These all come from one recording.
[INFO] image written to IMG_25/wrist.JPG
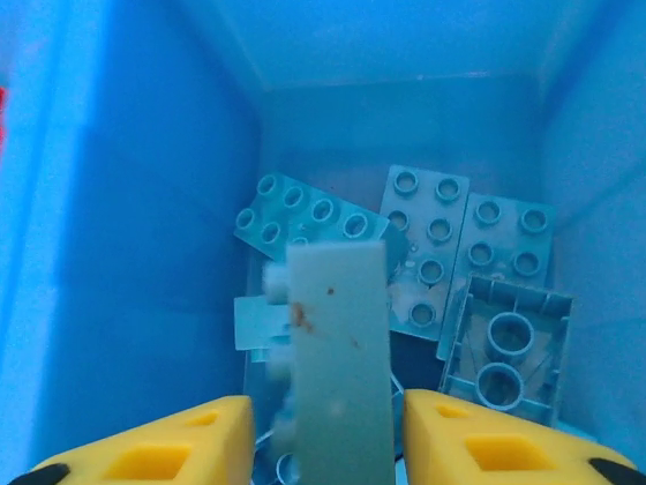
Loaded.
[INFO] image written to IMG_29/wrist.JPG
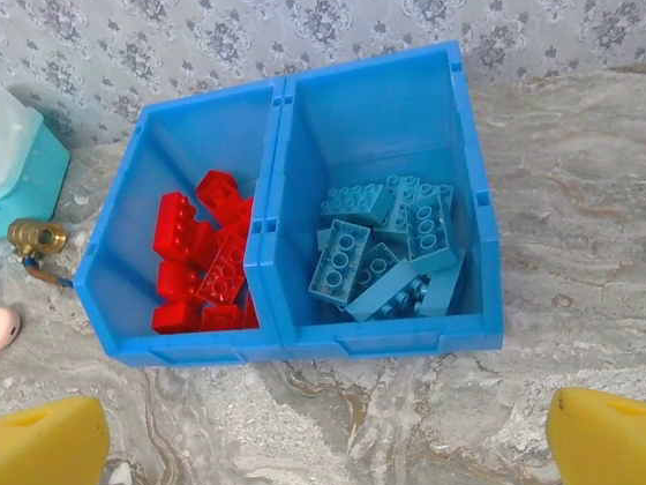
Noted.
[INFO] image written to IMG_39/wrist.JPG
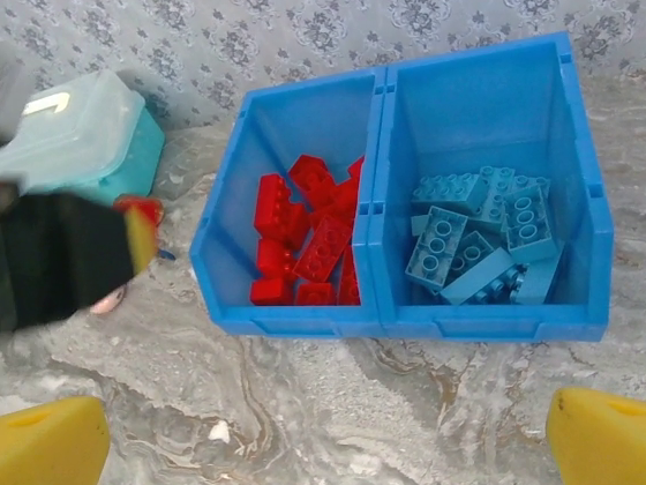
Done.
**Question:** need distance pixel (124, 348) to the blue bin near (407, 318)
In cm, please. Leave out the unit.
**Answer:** 32.0

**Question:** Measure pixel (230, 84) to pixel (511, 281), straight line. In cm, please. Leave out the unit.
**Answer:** 45.5

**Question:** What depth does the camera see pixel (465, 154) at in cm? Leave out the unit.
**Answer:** 47.2

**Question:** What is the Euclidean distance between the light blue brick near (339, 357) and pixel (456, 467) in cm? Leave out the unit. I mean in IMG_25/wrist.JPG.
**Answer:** 2.6

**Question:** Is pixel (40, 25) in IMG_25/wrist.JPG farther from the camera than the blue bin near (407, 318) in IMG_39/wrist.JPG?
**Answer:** No.

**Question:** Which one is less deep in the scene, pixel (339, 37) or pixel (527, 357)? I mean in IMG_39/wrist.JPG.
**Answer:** pixel (527, 357)

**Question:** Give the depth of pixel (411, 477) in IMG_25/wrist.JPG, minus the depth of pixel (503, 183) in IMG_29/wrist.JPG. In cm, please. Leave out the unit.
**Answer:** -33.4

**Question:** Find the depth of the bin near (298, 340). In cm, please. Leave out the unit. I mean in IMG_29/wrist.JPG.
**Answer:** 32.3

